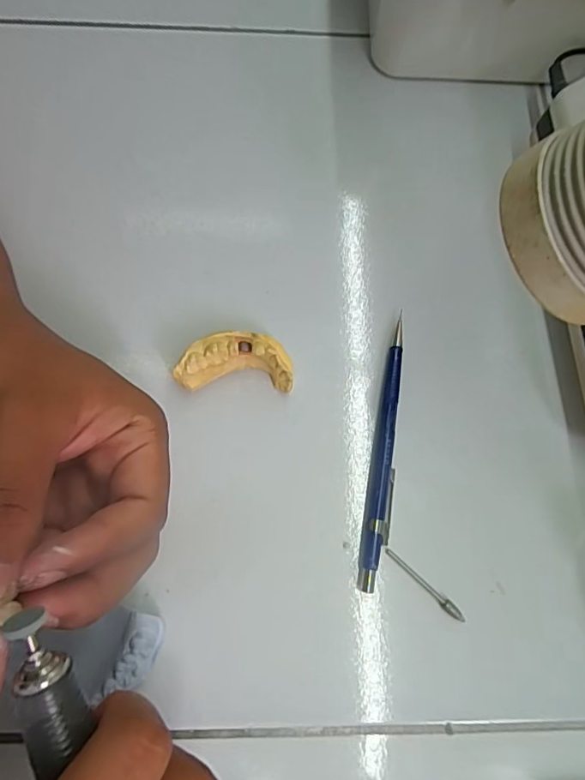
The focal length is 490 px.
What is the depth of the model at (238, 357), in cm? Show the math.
Edges: (173, 369), (293, 371)
Physical size parallel to the image plane ~ 6.1 cm
Apparent size = sqrt((293 - 173)**2 + (371 - 369)**2) = 120 px
Depth = focal length * physical size / apparent size = 490 * 6.1 / 120 = 24.9 cm
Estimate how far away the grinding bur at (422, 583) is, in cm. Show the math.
Edges: (384, 548), (464, 621)
Physical size parallel to the image plane ~ 5.1 cm
Apparent size = sqrt((464 - 384)**2 + (621 - 548)**2) = 108 px
Depth = focal length * physical size / apparent size = 490 * 5.1 / 108 = 23.1 cm
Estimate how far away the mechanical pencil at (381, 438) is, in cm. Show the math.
Edges: (401, 314), (367, 594)
Physical size parallel to the image plane ~ 14.1 cm
Apparent size = sqrt((401 - 367)**2 + (594 - 314)**2) = 282 px
Depth = focal length * physical size / apparent size = 490 * 14.1 / 282 = 24.5 cm
